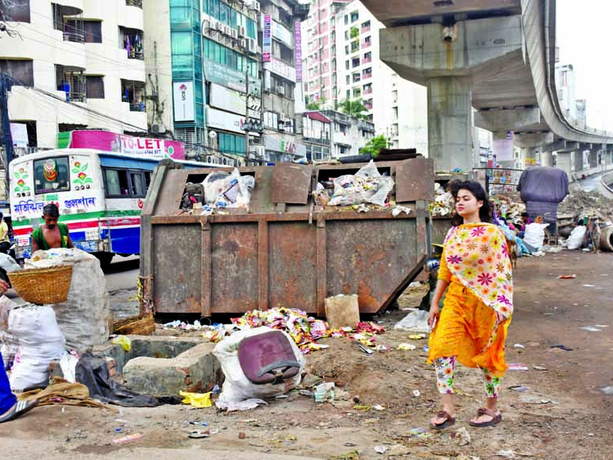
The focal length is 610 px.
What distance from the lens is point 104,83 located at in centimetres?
3216

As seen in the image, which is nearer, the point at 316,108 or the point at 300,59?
the point at 300,59

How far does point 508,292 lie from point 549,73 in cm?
2740

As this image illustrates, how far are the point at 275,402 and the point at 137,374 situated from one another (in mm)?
1175

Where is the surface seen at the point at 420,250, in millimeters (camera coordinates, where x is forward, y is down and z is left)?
(6370, 215, -1180)

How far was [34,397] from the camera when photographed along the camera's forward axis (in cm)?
418

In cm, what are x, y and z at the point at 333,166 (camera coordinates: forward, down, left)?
(738, -77, -33)

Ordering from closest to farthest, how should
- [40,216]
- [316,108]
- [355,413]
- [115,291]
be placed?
[355,413], [115,291], [40,216], [316,108]

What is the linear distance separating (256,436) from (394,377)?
1.52 m

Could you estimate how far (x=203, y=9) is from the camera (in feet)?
122

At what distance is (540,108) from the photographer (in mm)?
33316

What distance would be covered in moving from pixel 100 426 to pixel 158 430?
40cm

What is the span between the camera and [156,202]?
7182 millimetres

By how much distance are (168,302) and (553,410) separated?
426 cm

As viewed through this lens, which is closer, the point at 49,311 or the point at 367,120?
the point at 49,311

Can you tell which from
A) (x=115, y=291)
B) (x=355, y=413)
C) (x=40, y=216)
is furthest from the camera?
(x=40, y=216)

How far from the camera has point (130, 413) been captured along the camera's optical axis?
4.24m

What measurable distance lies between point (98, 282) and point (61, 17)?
29.3 m

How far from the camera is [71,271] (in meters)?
4.91

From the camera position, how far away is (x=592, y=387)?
184 inches

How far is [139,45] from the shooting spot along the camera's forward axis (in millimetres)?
34344

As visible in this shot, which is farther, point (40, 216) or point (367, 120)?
point (367, 120)

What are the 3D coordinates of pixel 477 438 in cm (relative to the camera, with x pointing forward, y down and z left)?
(365, 123, -102)
